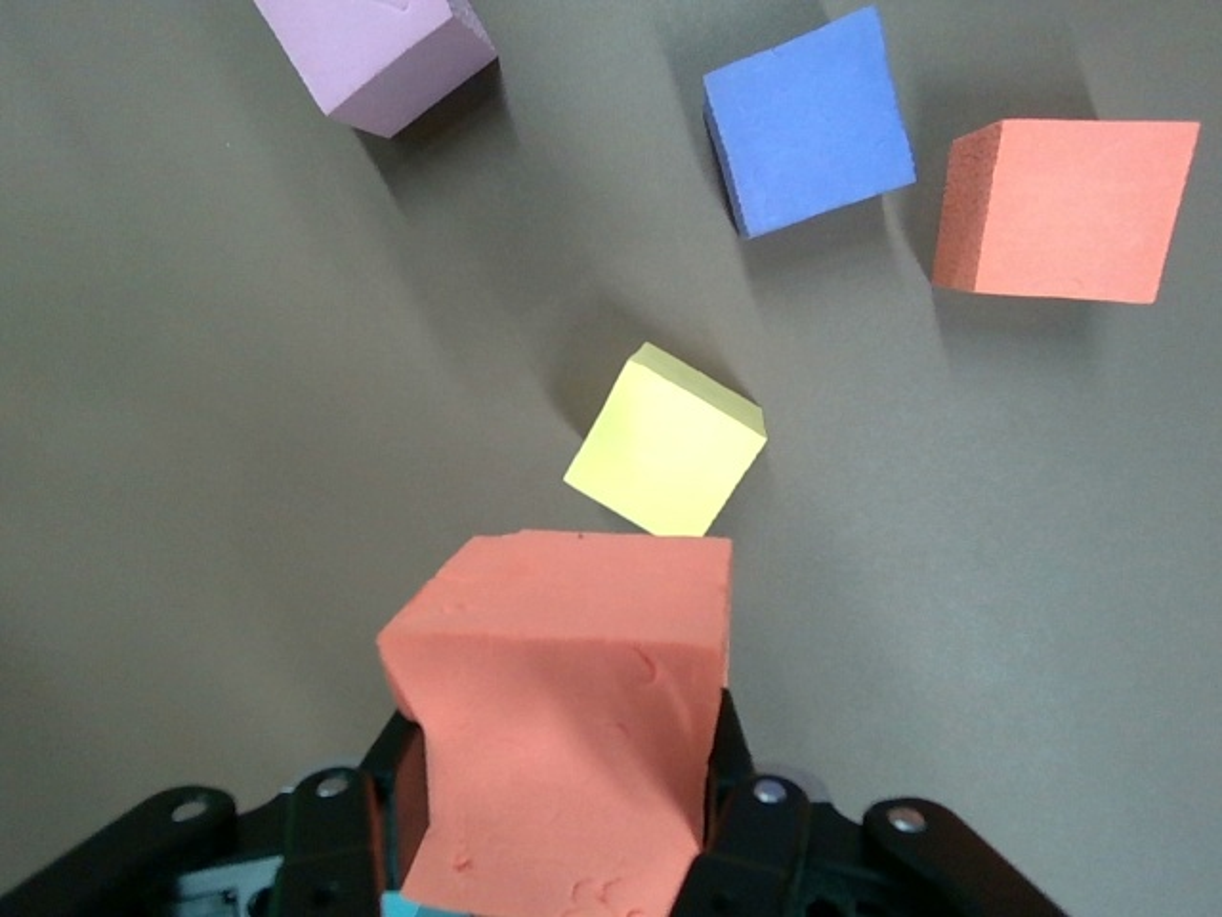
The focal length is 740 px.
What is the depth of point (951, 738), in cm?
38.7
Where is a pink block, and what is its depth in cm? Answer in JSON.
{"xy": [379, 62], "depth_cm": 27.3}
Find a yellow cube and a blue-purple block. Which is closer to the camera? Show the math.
Yellow cube: at (663, 457), depth ≈ 30.3 cm
Blue-purple block: at (804, 119), depth ≈ 26.1 cm
Depths: 26.1 < 30.3
Closer: blue-purple block
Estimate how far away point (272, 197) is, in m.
0.354
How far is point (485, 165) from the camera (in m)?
0.336
